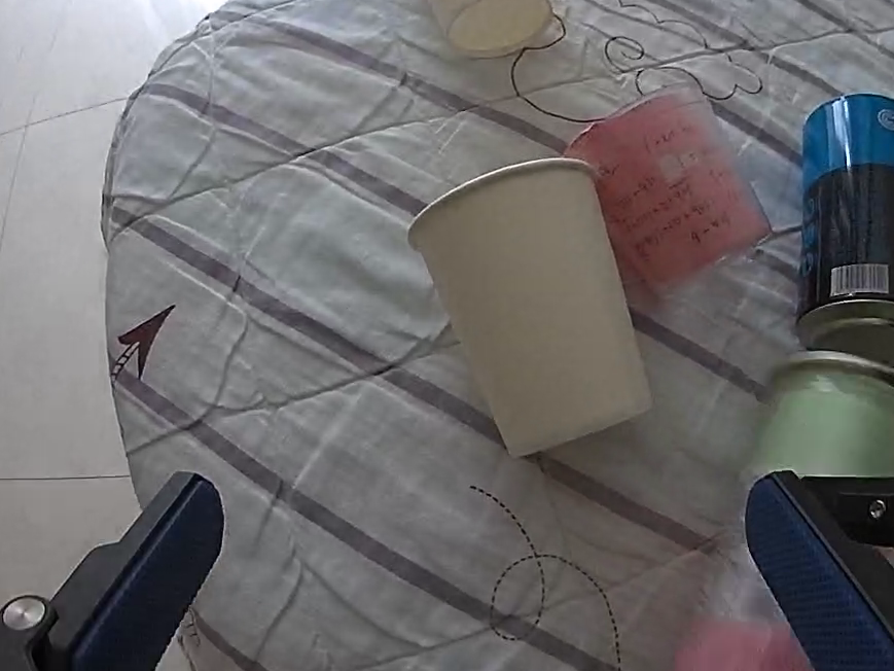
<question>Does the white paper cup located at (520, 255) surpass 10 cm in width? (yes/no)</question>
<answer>No</answer>
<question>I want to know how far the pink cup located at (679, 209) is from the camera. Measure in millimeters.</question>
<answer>218 mm</answer>
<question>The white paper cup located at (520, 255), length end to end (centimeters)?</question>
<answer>8.6 cm</answer>
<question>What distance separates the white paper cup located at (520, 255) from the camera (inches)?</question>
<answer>7.7 in</answer>
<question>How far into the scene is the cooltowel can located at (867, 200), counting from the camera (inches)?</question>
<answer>8.5 in</answer>
